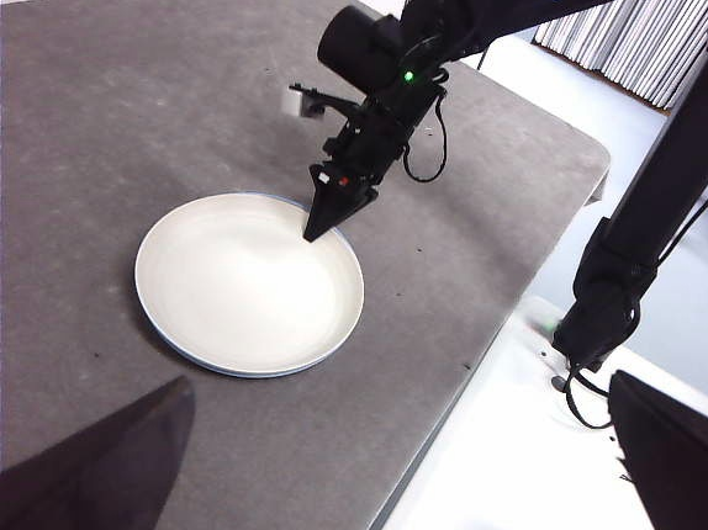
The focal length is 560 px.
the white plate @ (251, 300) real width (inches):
8
